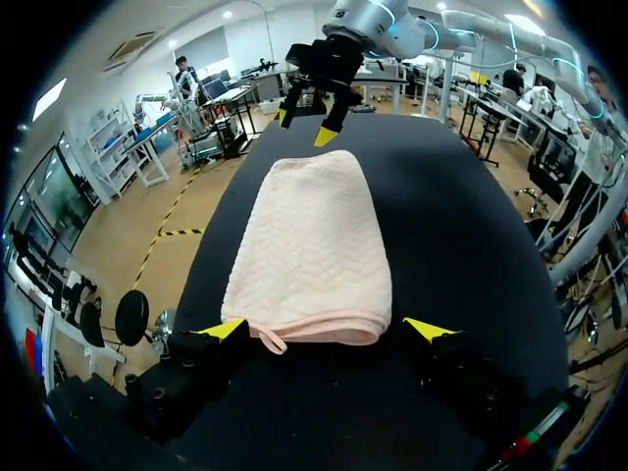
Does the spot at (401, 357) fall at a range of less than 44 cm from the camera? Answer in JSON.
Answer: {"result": true}
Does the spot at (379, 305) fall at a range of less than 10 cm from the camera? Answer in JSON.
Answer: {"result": false}
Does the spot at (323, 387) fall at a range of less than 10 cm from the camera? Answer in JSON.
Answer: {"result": false}
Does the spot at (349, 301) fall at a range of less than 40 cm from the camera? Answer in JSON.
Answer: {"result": true}
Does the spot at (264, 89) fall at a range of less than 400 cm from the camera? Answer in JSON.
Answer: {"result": true}
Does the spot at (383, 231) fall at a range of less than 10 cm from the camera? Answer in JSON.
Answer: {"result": false}
